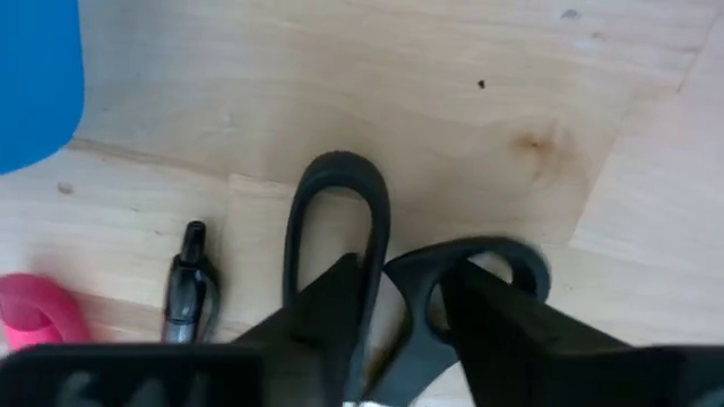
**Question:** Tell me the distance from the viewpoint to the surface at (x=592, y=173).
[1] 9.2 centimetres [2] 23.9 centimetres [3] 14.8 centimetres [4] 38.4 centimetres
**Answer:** 1

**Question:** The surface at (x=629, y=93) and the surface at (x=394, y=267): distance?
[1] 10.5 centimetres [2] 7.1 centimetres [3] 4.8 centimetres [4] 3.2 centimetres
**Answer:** 2

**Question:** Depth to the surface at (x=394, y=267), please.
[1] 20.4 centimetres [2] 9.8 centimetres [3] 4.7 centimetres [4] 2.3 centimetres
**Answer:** 2

